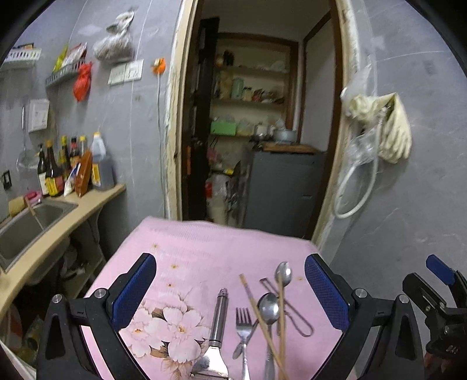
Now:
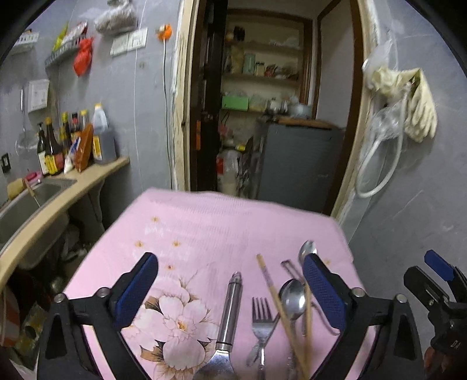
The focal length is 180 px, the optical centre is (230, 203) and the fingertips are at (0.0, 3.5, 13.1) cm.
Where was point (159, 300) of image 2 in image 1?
[163, 311]
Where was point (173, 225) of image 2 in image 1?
[171, 251]
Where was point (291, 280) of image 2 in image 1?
[267, 293]
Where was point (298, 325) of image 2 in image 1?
[273, 328]
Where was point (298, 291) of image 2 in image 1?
[273, 301]
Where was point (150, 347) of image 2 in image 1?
[157, 347]
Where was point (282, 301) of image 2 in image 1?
[260, 310]
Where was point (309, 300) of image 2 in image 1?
[282, 309]
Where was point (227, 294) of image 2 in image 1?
[216, 305]
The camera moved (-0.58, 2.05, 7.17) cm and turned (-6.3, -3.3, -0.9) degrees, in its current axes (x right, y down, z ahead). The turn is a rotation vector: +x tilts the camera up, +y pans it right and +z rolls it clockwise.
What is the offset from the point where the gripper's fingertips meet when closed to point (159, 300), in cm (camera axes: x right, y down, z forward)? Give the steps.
In image 1: (163, 311)
Lens distortion: too large to triangulate
Estimated depth ≈ 20.2 cm
Right of the camera ≈ -9.5 cm
Down from the camera ≈ 13.0 cm
From the fingertips = (right, down, depth) - fingertips = (-9.5, 13.0, 20.2) - (0.0, 3.5, 13.1) = (-9.5, 9.5, 7.1) cm
Would the fingertips close on that exact spot? no
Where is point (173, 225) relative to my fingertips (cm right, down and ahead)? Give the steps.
In image 1: (171, 251)
Lens distortion: too large to triangulate
Estimated depth ≈ 32.3 cm
Right of the camera ≈ -10.6 cm
Down from the camera ≈ 4.0 cm
From the fingertips = (right, down, depth) - fingertips = (-10.6, 4.0, 32.3) - (0.0, 3.5, 13.1) = (-10.6, 0.5, 19.2) cm
Would the fingertips close on that exact spot? no
